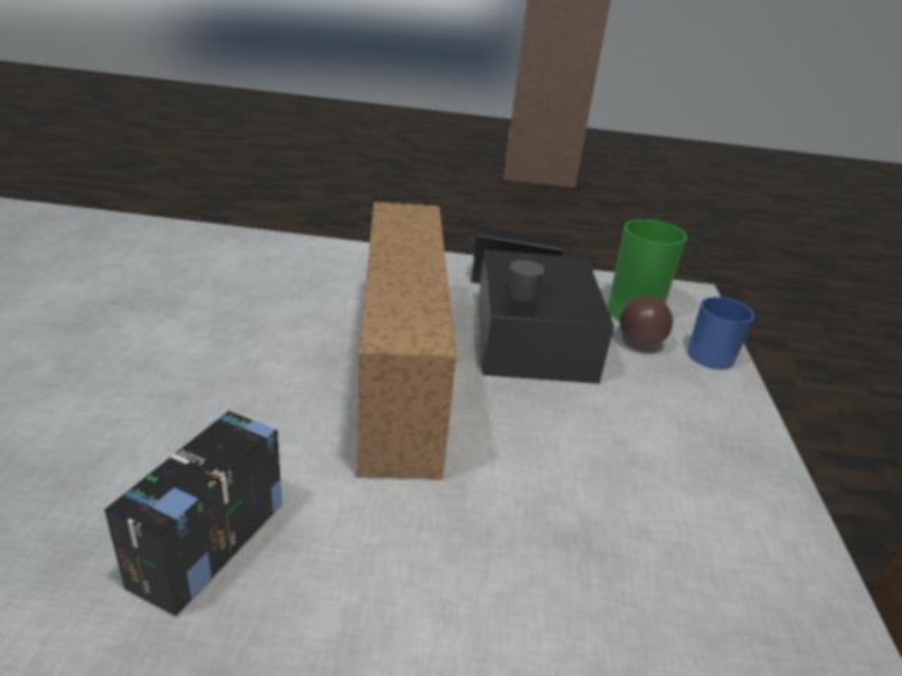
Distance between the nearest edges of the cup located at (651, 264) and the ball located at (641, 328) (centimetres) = 0.6
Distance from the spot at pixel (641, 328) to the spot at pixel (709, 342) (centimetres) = 5.4
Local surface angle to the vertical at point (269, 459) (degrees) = 0
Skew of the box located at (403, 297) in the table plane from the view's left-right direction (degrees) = 87
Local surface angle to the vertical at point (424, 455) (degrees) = 0
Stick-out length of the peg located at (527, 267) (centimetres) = 2.1
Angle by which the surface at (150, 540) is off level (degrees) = 89
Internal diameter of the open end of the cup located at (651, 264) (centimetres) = 4.8
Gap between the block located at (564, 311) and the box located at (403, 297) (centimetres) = 3.5
